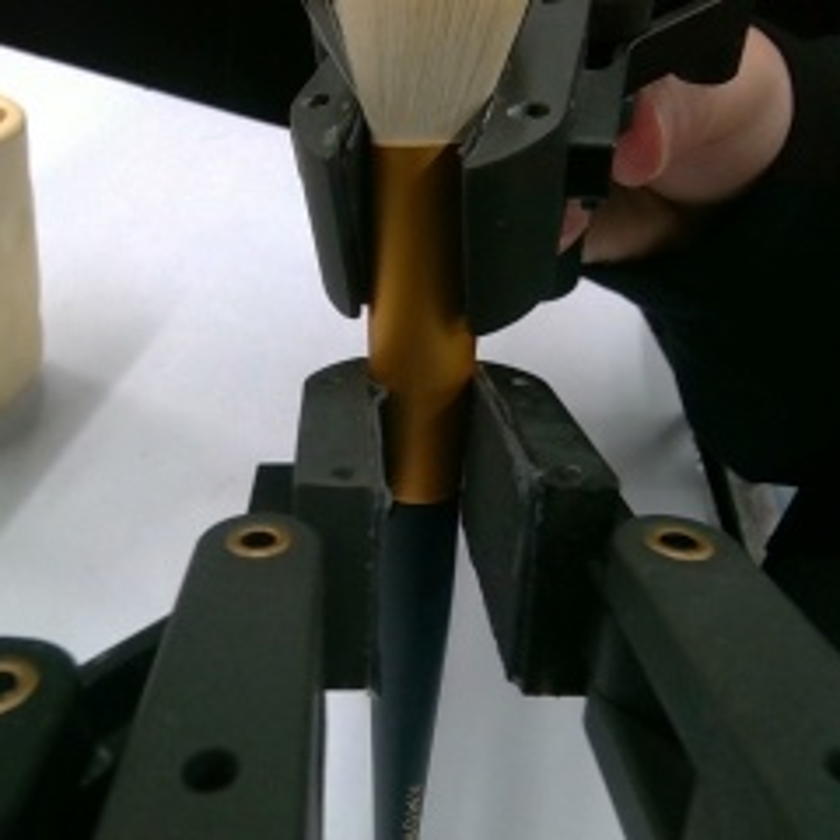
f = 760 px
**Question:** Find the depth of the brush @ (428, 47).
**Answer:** The camera is 7.9cm from the brush @ (428, 47).

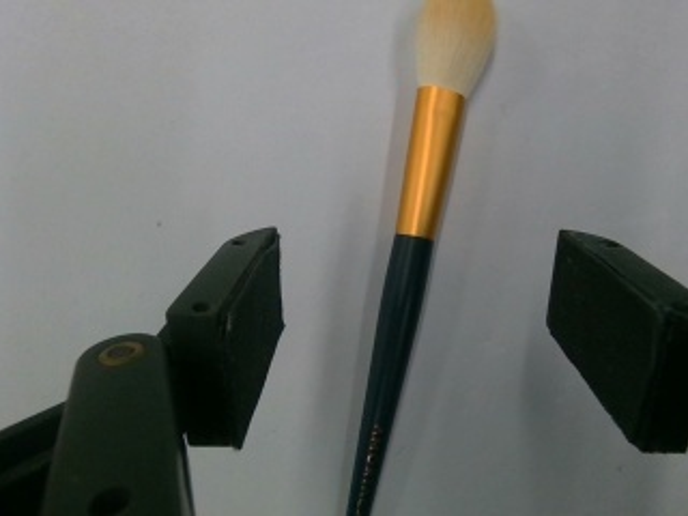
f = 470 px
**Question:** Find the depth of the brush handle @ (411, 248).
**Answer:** The camera is 14.4cm from the brush handle @ (411, 248).

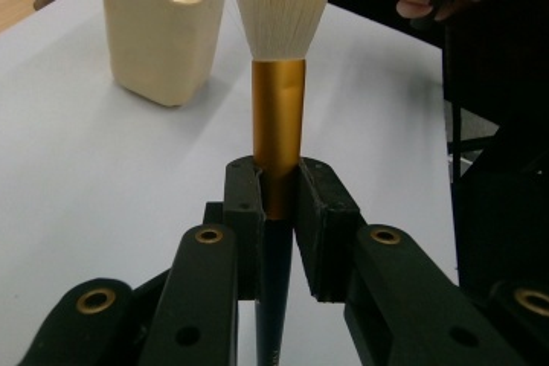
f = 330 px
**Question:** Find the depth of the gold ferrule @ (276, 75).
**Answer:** The camera is 8.2cm from the gold ferrule @ (276, 75).

